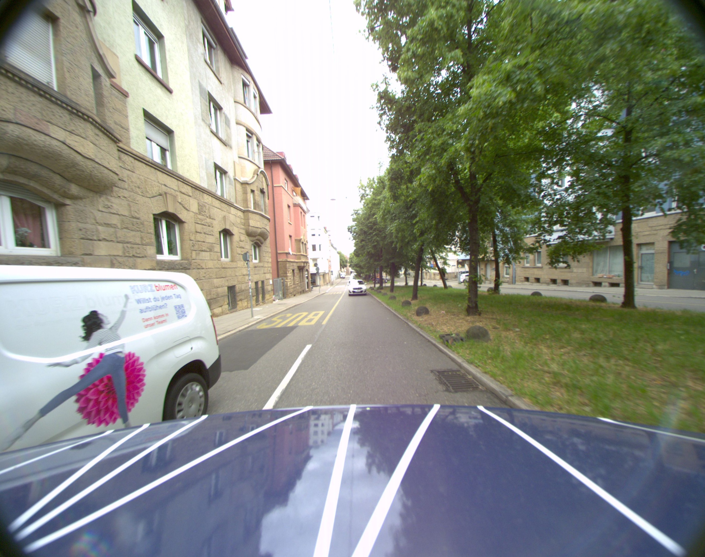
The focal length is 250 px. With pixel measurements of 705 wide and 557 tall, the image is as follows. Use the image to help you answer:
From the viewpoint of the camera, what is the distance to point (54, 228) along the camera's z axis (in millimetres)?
5569

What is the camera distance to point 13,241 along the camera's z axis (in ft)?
16.8

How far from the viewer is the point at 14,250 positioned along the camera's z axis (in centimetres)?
522

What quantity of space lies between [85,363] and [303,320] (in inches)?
366

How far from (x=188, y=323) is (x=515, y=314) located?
8.47 metres

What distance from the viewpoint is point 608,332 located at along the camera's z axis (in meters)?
5.04

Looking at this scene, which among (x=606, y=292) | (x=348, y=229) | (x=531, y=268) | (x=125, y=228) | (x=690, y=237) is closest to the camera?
(x=690, y=237)

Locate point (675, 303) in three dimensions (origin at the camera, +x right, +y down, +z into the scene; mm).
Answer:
(13582, 935, 10456)

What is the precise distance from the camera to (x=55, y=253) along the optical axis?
559 centimetres

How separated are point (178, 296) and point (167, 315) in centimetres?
30

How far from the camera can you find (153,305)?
252cm

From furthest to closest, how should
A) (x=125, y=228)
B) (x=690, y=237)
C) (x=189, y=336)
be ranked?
1. (x=125, y=228)
2. (x=690, y=237)
3. (x=189, y=336)

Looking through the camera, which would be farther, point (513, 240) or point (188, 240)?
point (513, 240)

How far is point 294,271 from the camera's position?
27.9 metres

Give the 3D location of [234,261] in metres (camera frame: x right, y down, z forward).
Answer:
(-6.64, -1.09, 13.75)

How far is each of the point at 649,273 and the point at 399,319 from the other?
58.8ft

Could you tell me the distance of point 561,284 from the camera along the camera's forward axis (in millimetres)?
21990

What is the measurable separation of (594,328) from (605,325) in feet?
3.33

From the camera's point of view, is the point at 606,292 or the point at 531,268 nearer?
the point at 606,292

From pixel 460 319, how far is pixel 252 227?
42.5 feet

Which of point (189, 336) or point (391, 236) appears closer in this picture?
point (189, 336)

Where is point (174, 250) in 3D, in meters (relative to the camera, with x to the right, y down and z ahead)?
(-6.83, -1.18, 9.42)

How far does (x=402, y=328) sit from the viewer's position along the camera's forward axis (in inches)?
326
